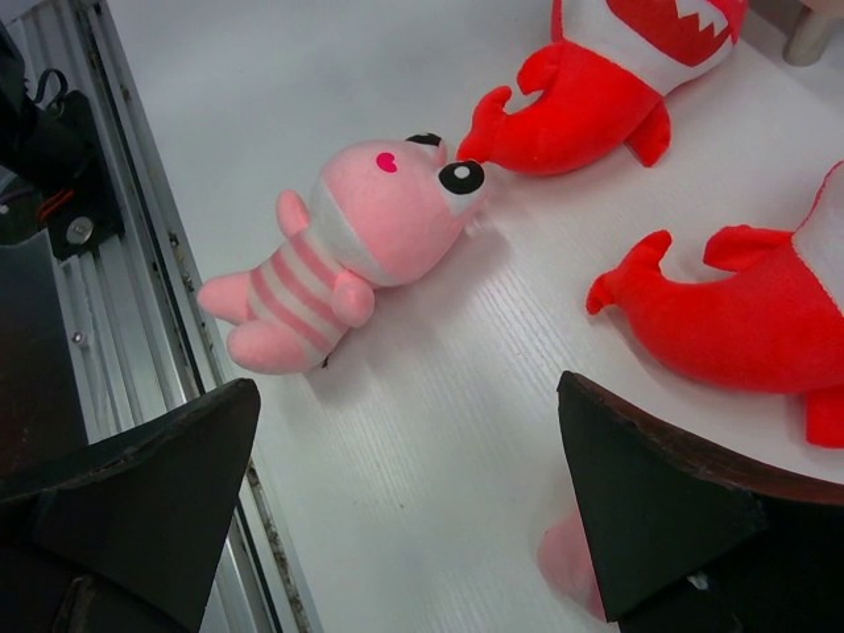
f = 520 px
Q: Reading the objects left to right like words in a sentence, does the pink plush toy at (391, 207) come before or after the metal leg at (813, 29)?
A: before
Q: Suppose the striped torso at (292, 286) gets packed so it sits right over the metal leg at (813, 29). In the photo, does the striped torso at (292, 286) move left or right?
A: right
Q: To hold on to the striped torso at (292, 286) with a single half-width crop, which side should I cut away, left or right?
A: right
